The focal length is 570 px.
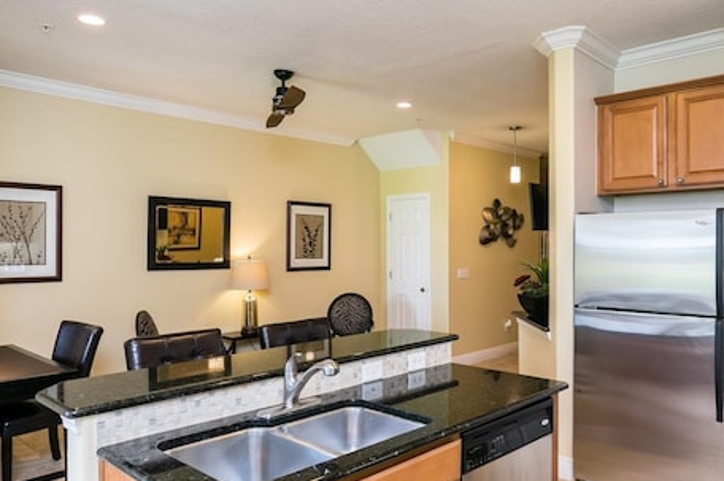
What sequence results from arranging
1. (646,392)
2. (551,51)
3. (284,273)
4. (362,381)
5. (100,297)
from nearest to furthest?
(362,381)
(646,392)
(551,51)
(100,297)
(284,273)

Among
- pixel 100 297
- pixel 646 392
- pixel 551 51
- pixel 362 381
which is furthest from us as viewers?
pixel 100 297

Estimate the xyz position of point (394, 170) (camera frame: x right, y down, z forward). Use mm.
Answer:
(416, -866, 7043)

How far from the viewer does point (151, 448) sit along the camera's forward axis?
1660 millimetres

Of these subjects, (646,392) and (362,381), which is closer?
(362,381)

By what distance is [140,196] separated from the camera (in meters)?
5.12

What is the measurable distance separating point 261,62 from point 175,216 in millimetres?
1875

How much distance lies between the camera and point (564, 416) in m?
3.45

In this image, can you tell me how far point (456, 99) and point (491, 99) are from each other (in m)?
0.31

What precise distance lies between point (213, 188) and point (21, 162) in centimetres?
158

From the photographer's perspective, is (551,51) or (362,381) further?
(551,51)

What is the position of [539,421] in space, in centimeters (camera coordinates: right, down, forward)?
(70, 72, 218)

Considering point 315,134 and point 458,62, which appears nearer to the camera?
point 458,62

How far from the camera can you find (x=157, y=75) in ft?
14.5

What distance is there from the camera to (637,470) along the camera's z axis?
3009mm

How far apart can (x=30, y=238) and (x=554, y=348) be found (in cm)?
395

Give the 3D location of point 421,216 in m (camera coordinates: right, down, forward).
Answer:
(0.72, -0.28, 6.73)

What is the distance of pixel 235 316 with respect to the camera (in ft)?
18.8

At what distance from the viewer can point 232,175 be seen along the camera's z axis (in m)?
5.74

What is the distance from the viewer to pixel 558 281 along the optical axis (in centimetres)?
347

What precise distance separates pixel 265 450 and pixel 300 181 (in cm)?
466

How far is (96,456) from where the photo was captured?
1652 mm

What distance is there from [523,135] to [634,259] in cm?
381
